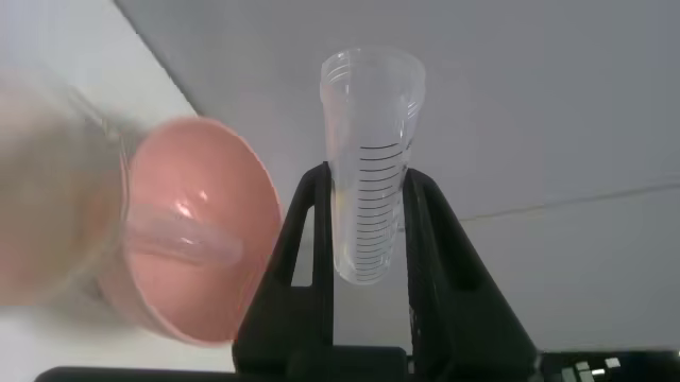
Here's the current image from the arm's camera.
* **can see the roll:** No
